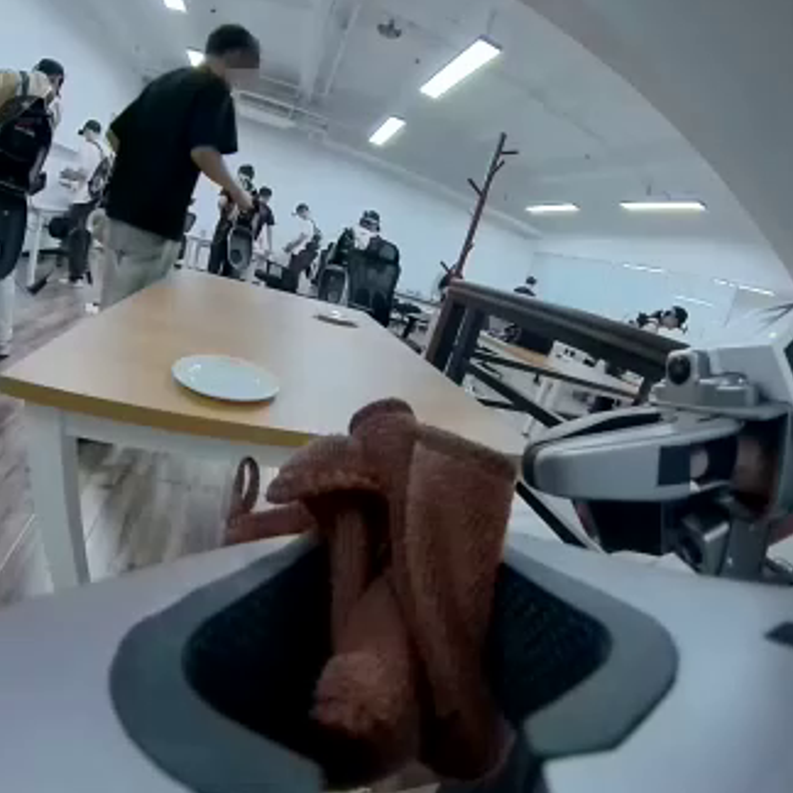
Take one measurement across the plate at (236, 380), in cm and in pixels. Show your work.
True span ≈ 14.4 cm
Opposite edges: (171, 369), (278, 387)
Apparent span = √((278 - 171)² + (387 - 369)²) = 109 px
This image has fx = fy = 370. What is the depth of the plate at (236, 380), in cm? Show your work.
Depth = focal length · true span / apparent span = 370 · 14.4 / 109 = 48.9 cm
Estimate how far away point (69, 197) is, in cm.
261.7
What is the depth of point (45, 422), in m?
0.319
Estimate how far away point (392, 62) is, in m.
3.486
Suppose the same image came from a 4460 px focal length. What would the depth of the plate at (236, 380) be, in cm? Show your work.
Depth = focal length · true span / apparent span = 4460 · 14.4 / 109 = 589.2 cm
